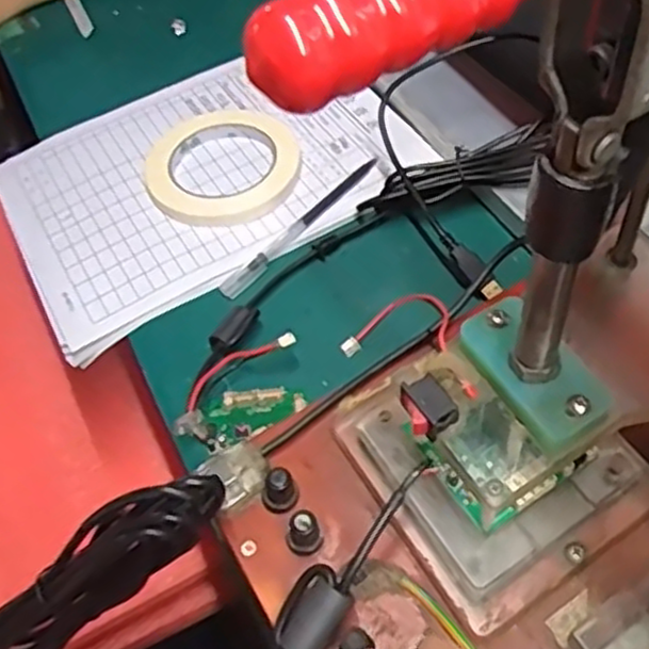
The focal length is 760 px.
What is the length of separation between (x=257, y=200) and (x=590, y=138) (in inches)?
14.67

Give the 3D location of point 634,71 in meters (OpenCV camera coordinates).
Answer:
(0.069, -0.056, 0.160)

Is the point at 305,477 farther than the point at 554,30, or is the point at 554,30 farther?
the point at 305,477

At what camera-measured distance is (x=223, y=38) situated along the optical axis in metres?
0.741

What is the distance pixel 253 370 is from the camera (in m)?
0.471

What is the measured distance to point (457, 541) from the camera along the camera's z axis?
313 mm

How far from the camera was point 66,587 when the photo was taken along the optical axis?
33.2 cm

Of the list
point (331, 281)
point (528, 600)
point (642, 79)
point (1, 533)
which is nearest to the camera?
point (642, 79)

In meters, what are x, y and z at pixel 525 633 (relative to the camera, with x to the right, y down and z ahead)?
(0.081, 0.123, 0.306)

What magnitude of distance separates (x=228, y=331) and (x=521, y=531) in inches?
8.97

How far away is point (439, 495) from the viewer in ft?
1.052

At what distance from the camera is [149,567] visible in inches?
12.97

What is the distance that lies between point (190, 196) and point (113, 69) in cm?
24.7

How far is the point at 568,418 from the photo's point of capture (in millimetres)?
276

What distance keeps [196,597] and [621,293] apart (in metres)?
0.444

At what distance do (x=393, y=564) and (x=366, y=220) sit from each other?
0.264 meters

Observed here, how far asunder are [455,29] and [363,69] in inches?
0.78

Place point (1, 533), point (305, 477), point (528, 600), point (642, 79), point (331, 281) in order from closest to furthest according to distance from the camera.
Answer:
point (642, 79) < point (528, 600) < point (305, 477) < point (331, 281) < point (1, 533)

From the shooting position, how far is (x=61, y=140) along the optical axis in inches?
23.69

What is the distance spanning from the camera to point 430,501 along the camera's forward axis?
32.1 cm

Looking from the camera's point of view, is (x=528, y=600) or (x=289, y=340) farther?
(x=289, y=340)

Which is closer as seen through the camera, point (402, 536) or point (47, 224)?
point (402, 536)

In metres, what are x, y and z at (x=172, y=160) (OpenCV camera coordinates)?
(-0.112, -0.122, 0.565)
